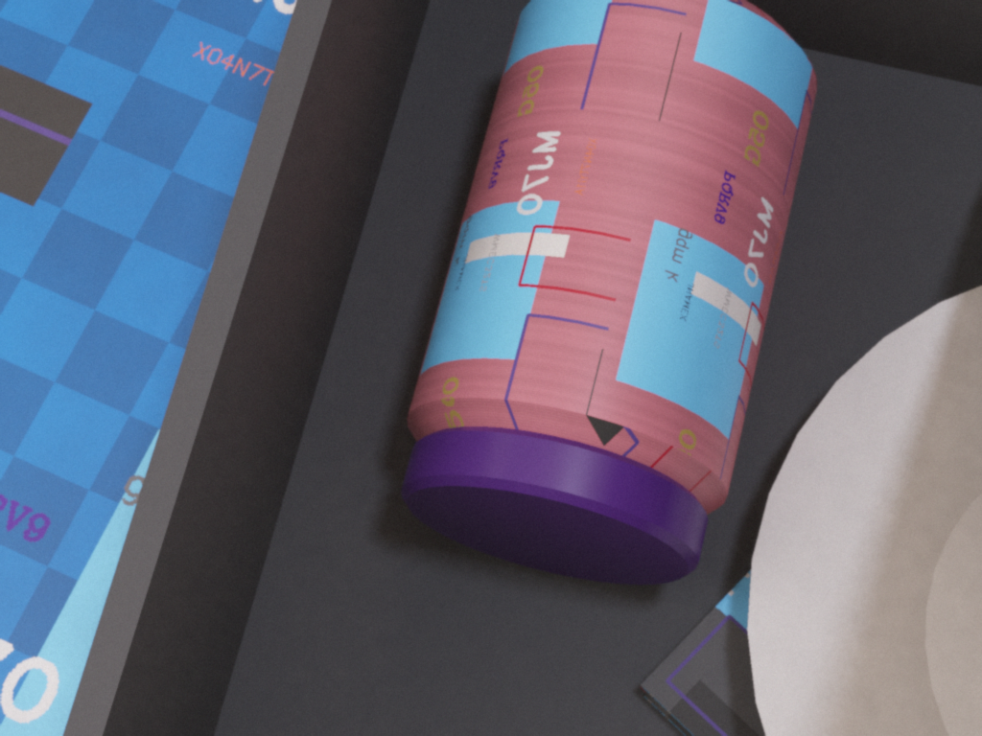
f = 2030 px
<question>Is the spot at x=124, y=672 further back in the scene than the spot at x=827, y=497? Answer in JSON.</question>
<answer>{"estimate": false}</answer>
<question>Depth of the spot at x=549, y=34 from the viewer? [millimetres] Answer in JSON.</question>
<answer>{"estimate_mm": 506}</answer>
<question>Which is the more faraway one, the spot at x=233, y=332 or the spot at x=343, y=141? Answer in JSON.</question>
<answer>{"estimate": "spot at x=343, y=141"}</answer>
